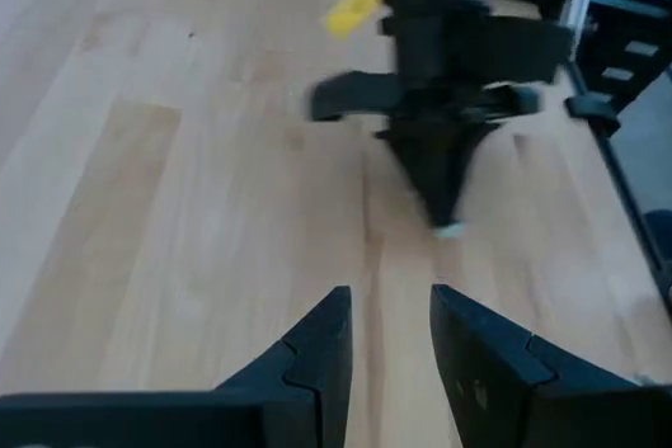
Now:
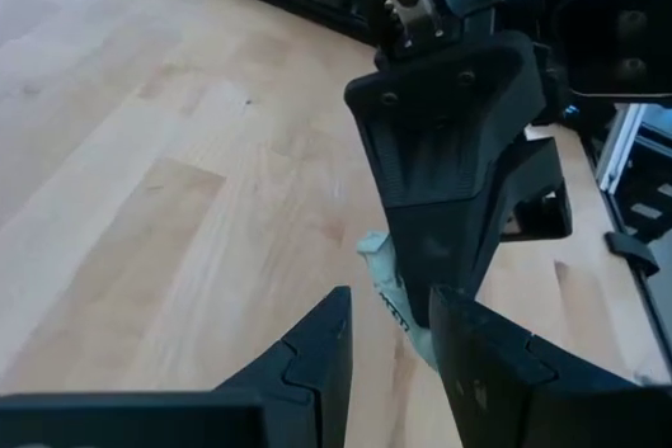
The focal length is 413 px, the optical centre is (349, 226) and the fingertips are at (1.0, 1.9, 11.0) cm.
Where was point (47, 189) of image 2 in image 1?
[17, 152]
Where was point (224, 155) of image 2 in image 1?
[177, 89]
